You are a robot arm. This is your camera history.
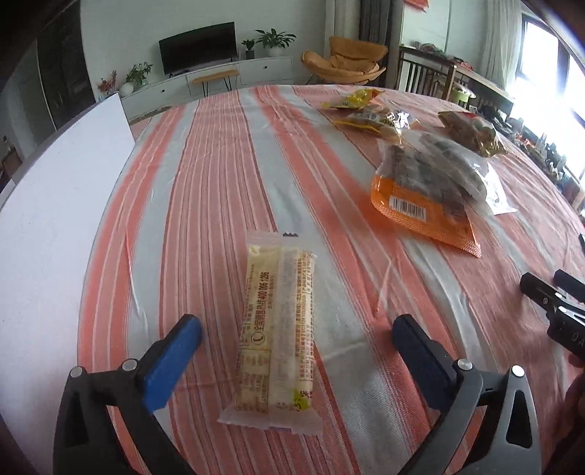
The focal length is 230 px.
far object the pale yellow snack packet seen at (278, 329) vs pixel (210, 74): pixel (210, 74)
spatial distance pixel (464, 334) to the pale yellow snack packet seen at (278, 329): 115 millimetres
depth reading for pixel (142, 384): 53 millimetres
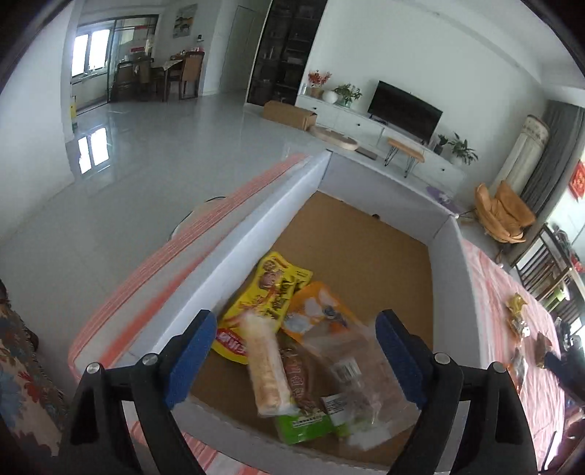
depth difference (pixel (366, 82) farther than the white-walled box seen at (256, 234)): 1886 millimetres
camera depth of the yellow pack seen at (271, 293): 277 millimetres
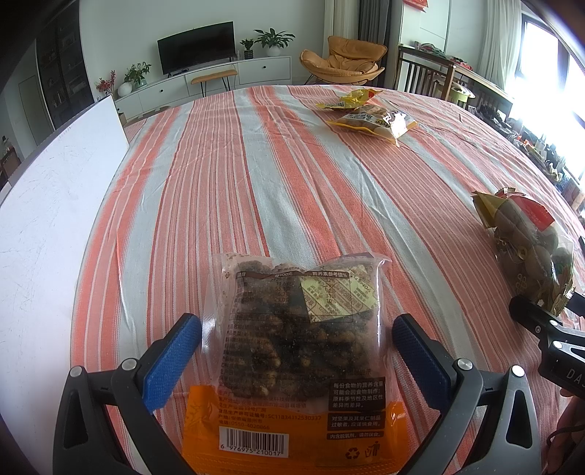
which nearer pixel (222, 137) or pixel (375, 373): pixel (375, 373)
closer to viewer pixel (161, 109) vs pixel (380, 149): pixel (380, 149)
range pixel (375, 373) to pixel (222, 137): 276 millimetres
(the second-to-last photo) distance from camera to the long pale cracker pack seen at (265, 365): 178 millimetres
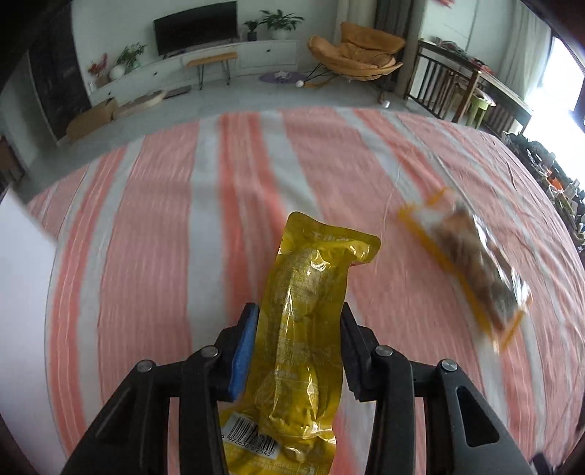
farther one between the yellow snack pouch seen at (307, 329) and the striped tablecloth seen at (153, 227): the striped tablecloth
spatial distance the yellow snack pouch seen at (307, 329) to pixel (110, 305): 140 millimetres
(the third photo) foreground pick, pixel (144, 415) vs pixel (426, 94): pixel (144, 415)
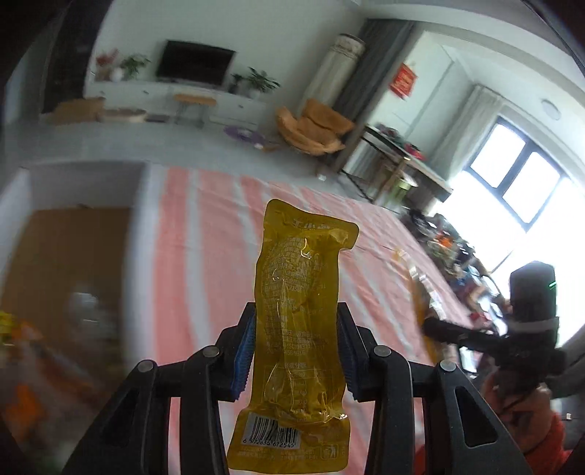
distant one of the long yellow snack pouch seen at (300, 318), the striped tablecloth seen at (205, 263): the striped tablecloth
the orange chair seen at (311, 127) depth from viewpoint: 2103 millimetres
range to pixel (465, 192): 2551 millimetres
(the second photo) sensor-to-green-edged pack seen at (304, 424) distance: 159 millimetres
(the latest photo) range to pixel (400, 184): 2019 millimetres
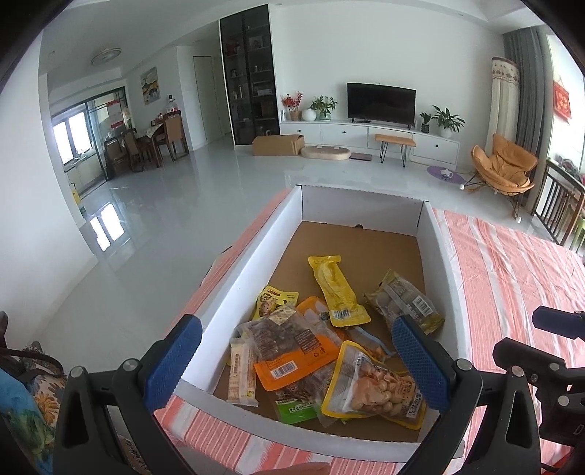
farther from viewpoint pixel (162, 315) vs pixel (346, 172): pixel (346, 172)
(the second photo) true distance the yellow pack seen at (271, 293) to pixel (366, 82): 3017 millimetres
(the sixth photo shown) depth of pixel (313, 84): 2373 millimetres
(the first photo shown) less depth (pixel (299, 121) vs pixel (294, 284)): pixel (294, 284)
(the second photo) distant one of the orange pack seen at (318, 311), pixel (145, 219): pixel (145, 219)
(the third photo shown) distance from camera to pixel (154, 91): 1674 millimetres
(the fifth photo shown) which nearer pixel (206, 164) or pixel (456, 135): pixel (206, 164)
